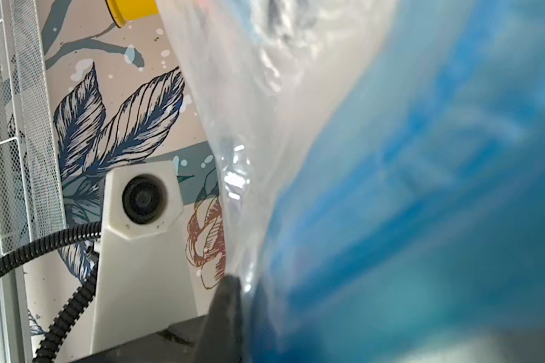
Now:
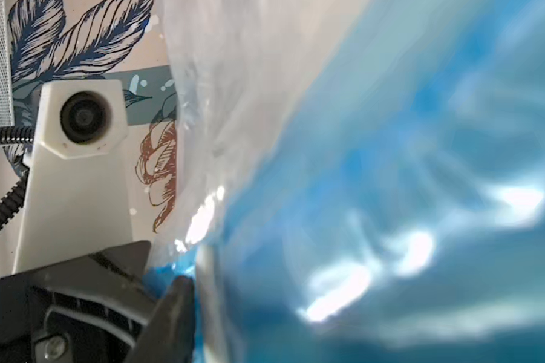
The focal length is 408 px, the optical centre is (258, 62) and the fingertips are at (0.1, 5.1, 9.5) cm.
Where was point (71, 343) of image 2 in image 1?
out of view
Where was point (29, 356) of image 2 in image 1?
out of view
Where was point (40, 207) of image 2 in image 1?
[110, 289]
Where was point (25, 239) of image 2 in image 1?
[98, 322]
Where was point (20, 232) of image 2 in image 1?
[93, 316]
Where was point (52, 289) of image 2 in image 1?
out of view
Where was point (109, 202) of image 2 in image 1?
[170, 278]
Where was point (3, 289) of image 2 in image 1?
out of view
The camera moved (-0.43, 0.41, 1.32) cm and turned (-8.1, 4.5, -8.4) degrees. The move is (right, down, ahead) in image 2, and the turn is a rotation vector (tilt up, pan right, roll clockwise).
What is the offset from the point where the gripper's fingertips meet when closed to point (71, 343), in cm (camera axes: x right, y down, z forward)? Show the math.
Same point in image 1: out of view, so can't triangulate
Depth by eye ≈ 14.1 cm
Right of the camera ≈ -6.5 cm
Down from the camera ≈ 9.1 cm
Offset = (right, down, depth) - fingertips = (-6.5, 9.1, 14.1) - (0.1, 5.1, 9.5) = (-6.6, 4.0, 4.6) cm
Between the fingers? no
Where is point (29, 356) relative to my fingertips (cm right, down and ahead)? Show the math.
Same point in image 1: out of view, so can't triangulate
Depth by eye ≈ 14.7 cm
Right of the camera ≈ -8.3 cm
Down from the camera ≈ 9.9 cm
Offset = (right, down, depth) - fingertips = (-8.3, 9.9, 14.7) - (0.1, 5.1, 9.5) = (-8.4, 4.8, 5.2) cm
Between the fingers? no
